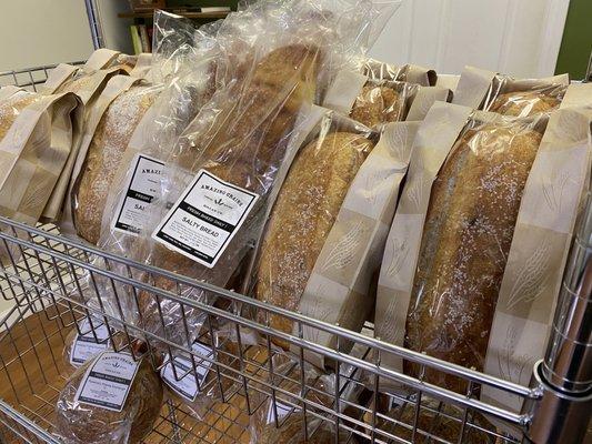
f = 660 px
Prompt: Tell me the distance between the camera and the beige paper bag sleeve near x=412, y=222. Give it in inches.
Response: 26.5 inches

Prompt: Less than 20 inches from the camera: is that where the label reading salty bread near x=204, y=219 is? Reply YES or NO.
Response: NO

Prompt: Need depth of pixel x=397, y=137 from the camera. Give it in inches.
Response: 28.6 inches

